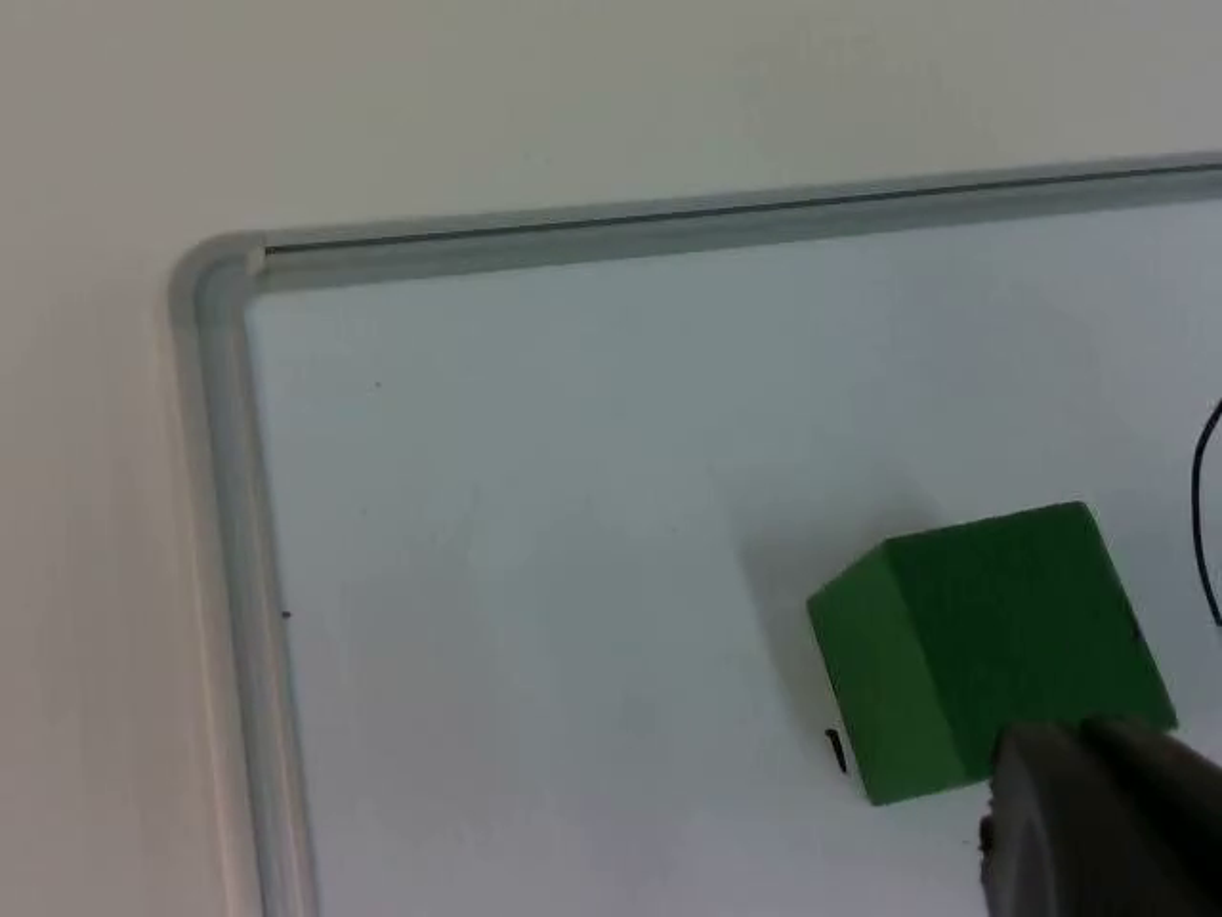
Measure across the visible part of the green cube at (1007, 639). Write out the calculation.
Physical size: about 7.0 cm
Edges: (834, 687), (1130, 606)
Apparent size = sqrt((1130 - 834)^2 + (687 - 606)^2) = 307 px
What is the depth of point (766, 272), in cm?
33.2
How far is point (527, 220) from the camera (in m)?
0.32
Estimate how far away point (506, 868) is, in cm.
26.0
